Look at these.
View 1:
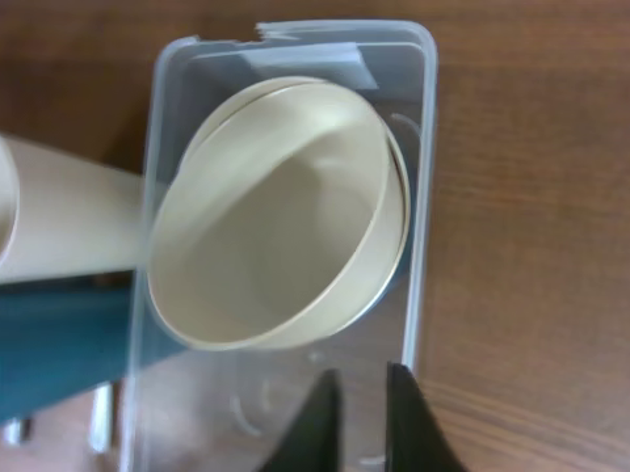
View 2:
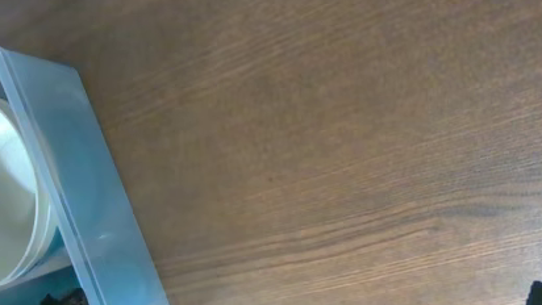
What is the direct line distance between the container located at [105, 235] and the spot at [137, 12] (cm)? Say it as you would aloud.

Twenty-one centimetres.

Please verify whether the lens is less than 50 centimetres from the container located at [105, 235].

Yep.

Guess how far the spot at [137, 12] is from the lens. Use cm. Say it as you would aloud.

Forty-one centimetres.

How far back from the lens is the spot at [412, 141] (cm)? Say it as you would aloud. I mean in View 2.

Thirty-three centimetres.

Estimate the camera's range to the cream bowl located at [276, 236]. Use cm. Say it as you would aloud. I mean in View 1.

Thirty-three centimetres.

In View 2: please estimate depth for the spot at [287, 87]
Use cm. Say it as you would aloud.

Thirty-seven centimetres.

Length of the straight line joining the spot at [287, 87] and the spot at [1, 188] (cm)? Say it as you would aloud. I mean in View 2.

Thirty-one centimetres.

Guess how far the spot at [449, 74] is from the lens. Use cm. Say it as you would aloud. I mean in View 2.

Thirty-two centimetres.

